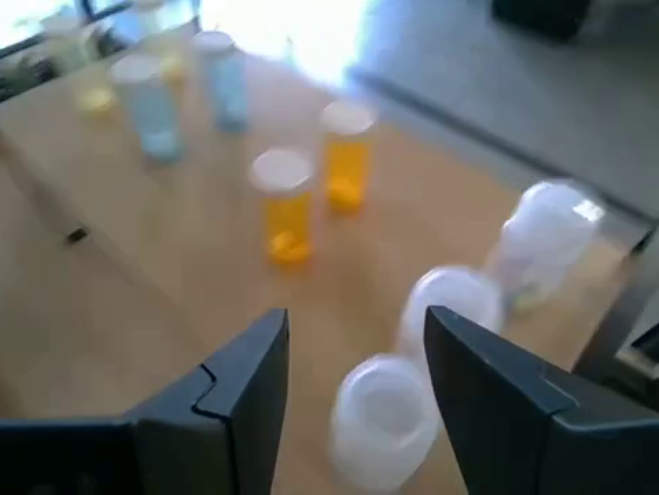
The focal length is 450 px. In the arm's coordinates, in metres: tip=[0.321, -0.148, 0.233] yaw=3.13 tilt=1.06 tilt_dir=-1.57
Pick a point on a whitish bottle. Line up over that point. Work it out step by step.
Whitish bottle: pixel (385, 404)
Where the gripper would land: (359, 380)
Error right in the image: about 0.007 m
Error up in the image: about -0.006 m
Image right, in the arm's axes = (cos(yaw), sin(yaw)) = (cos(3.13), sin(3.13)) = (-1.000, 0.012)
Image up, in the arm's axes = (-sin(yaw), cos(yaw)) = (-0.012, -1.000)
Move = error right * image right + error up * image up = 0.007 * (-1.000, 0.012) + (-0.006) * (-0.012, -1.000) = (-0.007, 0.006) m
Goal = tip + move = (0.321, -0.148) + (-0.007, 0.006) = (0.314, -0.142) m
Distance to move = sqrt((-0.007)^2 + 0.006^2) = 0.009 m
Lined up to begin with (within 0.02 m)? 0.009 < 0.02, so yes
